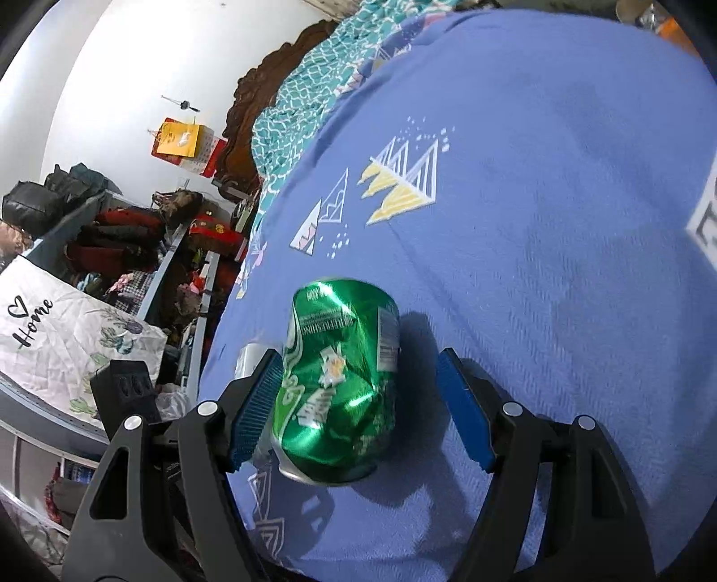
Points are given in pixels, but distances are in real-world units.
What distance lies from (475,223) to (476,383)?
0.090m

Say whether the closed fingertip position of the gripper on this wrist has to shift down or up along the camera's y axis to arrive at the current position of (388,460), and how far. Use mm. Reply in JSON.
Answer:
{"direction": "down", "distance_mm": 57}

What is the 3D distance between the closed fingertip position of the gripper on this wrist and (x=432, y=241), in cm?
8.6

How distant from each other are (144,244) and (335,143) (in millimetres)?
1814

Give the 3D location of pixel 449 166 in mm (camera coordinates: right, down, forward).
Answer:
(64, -85, 172)

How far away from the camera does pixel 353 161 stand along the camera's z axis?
333 millimetres

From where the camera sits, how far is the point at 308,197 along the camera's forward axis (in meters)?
0.444

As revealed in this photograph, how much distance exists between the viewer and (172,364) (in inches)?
47.06

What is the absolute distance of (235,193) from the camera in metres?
2.129

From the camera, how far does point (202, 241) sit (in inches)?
76.38

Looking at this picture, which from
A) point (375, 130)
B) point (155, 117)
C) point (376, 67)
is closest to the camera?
point (375, 130)

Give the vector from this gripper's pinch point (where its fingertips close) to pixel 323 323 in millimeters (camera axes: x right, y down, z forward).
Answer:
(-17, -20, 0)

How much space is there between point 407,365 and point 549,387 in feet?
0.259

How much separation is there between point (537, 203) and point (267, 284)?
0.404 m

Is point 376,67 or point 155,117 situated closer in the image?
point 376,67

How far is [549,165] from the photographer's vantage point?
0.349 feet

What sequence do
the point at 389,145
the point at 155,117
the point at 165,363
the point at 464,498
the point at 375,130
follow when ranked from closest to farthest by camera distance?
the point at 464,498, the point at 389,145, the point at 375,130, the point at 165,363, the point at 155,117

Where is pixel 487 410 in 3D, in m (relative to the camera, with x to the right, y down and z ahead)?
(0.040, 0.038, 0.073)

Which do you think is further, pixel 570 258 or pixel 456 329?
pixel 456 329

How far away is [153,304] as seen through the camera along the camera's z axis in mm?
1288

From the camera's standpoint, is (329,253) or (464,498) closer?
(464,498)

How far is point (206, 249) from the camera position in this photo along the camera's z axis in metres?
1.992

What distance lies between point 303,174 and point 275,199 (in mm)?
146

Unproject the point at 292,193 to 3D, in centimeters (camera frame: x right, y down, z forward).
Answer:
(-13.9, -20.3, 55.6)

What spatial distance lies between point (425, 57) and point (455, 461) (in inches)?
17.32

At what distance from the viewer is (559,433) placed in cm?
6.2

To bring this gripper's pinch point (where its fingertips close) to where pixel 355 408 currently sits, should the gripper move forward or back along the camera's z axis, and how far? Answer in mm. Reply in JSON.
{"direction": "back", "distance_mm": 24}
